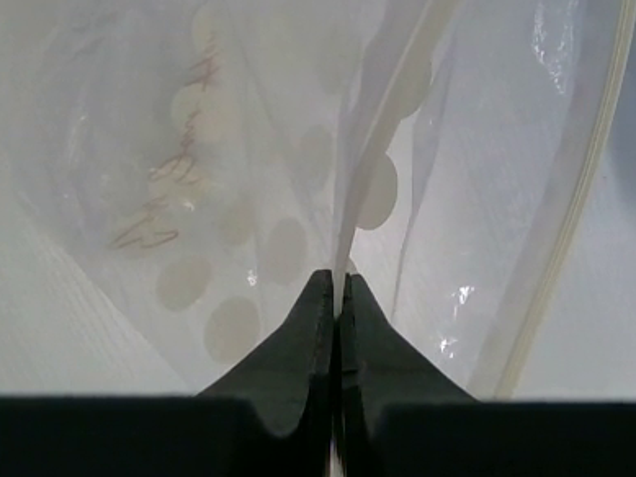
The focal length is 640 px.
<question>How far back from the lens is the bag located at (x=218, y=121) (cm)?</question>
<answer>around 31.9 centimeters</answer>
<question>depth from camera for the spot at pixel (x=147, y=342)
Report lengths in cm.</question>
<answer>around 34.6 centimeters</answer>
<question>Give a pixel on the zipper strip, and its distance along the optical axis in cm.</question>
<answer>(x=429, y=31), 32.3 centimeters</answer>
